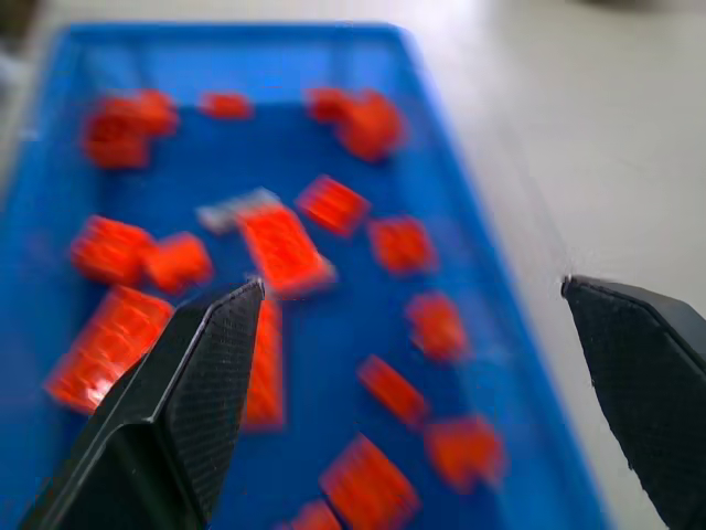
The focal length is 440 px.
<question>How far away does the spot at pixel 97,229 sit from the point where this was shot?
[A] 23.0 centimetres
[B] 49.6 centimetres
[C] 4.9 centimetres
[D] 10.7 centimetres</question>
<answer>A</answer>
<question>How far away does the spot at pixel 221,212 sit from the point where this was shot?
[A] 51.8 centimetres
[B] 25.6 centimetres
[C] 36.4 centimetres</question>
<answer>B</answer>
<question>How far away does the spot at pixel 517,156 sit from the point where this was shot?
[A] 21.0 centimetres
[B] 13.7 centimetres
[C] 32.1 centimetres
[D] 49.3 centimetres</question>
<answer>C</answer>
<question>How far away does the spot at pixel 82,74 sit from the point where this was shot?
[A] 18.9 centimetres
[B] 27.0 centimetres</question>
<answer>B</answer>
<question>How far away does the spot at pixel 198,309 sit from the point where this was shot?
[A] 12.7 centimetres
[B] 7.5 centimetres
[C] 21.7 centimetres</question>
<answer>B</answer>
